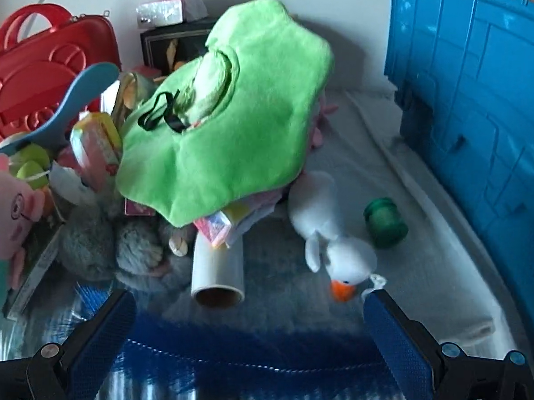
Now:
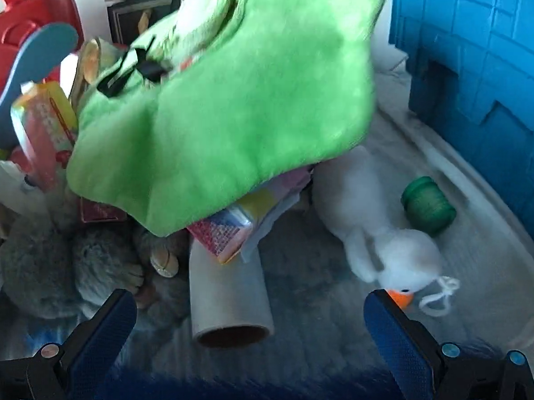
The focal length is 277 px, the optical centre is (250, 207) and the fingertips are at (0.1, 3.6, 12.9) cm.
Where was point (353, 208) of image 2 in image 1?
[314, 219]
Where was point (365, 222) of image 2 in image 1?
[322, 230]
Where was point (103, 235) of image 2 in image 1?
[138, 224]
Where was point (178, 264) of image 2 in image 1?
[187, 247]
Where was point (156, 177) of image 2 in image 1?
[177, 192]
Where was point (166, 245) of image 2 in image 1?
[180, 234]
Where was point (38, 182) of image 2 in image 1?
[91, 184]
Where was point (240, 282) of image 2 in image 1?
[225, 262]
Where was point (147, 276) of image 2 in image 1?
[165, 255]
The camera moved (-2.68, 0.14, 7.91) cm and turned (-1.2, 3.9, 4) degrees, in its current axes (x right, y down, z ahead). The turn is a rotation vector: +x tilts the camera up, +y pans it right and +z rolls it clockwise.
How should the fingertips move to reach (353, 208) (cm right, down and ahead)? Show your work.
Match in image 1: (314, 219)
Lens distortion: small
With the camera's turn undone = (314, 219) rotated by (1.2, -3.9, -4) degrees = (295, 209)
Parallax in x = 295 − 353 = -58 px
Pixels from centre = 295 − 250 = 45 px
Depth = (focal length × move right − pixels from centre × move ahead) ÷ parallax = (277 × (-2.68) − 45 × 7.91) ÷ (-58) = (-742.36 − 355.95) ÷ (-58) = -1098.31 ÷ (-58) = 18.9 cm
Right of the camera ≈ 7.4 cm
Down from the camera ≈ 0.1 cm
From the fingertips = (right, down, depth) − fingertips = (7.4, 0.1, 18.9) − (0.1, 3.6, 12.9) = (7.3, -3.5, 6.0) cm
Between the fingers? no
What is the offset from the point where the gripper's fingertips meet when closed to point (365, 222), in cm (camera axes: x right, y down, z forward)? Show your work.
Match in image 1: (322, 230)
Lens distortion: too large to triangulate
Estimated depth ≈ 17.8 cm
Right of the camera ≈ 7.9 cm
Down from the camera ≈ 1.0 cm
From the fingertips = (right, down, depth) − fingertips = (7.9, 1.0, 17.8) − (0.1, 3.6, 12.9) = (7.8, -2.6, 4.9) cm
Between the fingers? no
